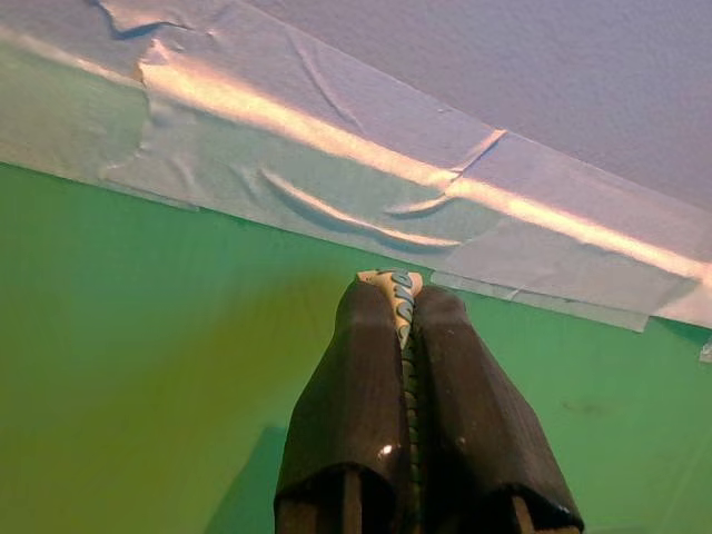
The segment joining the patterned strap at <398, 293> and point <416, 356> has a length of 22 mm.
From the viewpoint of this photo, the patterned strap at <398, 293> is 99 mm away.
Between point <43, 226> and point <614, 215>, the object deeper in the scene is point <614, 215>.
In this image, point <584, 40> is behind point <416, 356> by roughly 53 mm.
